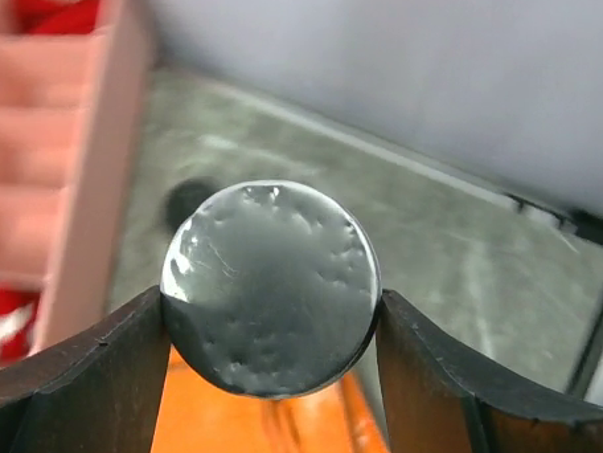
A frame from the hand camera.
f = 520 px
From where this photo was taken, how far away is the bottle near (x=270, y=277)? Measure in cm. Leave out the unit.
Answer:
13.2
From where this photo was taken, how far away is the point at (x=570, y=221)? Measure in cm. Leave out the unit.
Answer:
37.7
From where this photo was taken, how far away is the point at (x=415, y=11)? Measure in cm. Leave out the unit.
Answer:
29.3
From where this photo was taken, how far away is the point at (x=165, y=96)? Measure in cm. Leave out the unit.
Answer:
43.3
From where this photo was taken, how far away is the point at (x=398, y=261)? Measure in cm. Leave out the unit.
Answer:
36.8
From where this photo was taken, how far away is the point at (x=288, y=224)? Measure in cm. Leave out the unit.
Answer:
13.5
